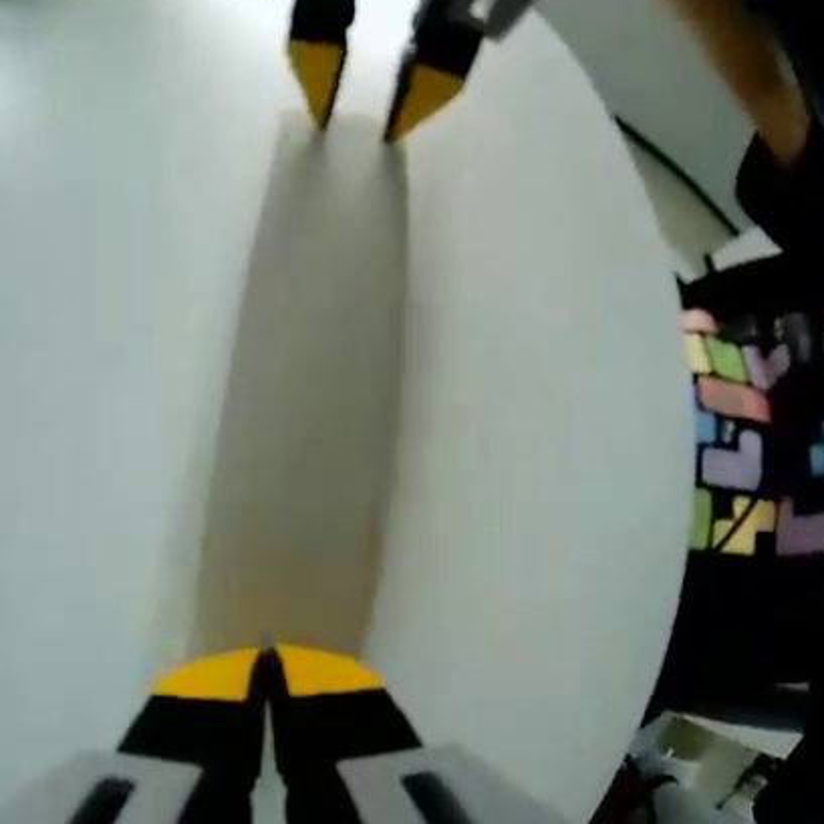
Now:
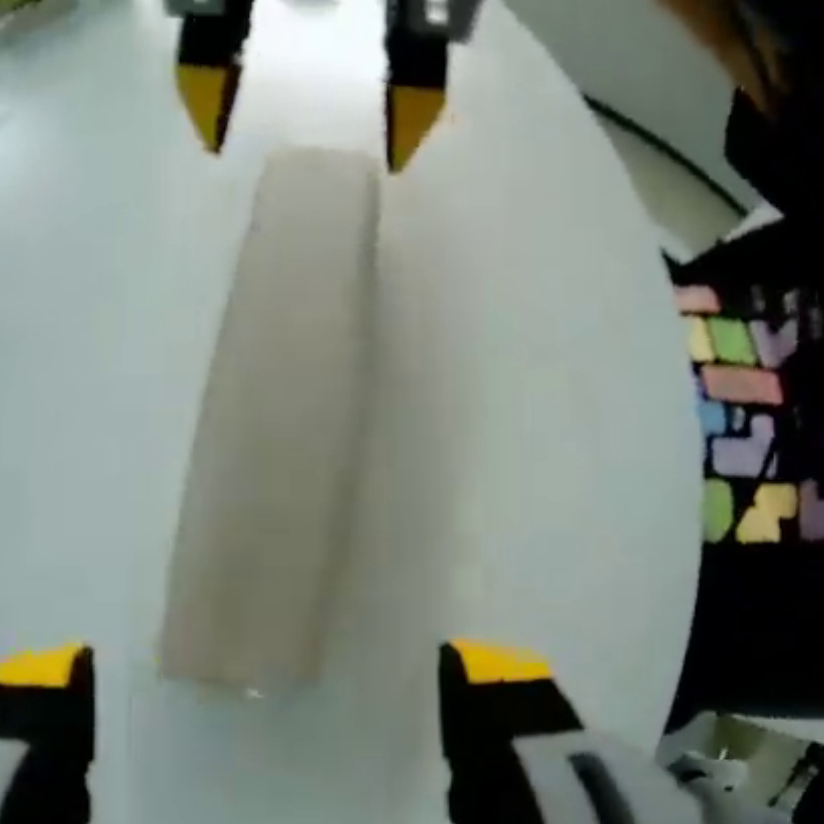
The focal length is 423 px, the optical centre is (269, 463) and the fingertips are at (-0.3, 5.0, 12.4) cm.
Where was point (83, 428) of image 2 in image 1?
[70, 407]
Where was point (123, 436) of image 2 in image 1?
[117, 419]
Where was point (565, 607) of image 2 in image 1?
[555, 610]
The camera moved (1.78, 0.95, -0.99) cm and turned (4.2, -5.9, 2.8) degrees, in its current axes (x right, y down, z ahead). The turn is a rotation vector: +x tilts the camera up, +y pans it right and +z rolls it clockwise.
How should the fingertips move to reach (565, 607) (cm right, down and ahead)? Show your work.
In image 1: (555, 610)
Lens distortion: too large to triangulate
Depth by eye ~ 14.5 cm
Right of the camera ~ 13.1 cm
Down from the camera ~ 6.4 cm
From the fingertips = (right, down, depth) - fingertips = (13.1, 6.4, 14.5) - (-0.3, 5.0, 12.4) = (13.4, 1.4, 2.1) cm
Between the fingers? no
